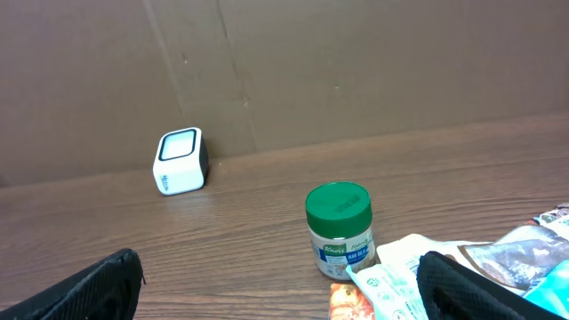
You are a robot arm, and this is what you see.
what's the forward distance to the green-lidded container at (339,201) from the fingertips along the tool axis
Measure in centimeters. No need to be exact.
~17 cm

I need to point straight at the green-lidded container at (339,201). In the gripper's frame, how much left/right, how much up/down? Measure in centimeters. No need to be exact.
6 cm to the right, 8 cm down

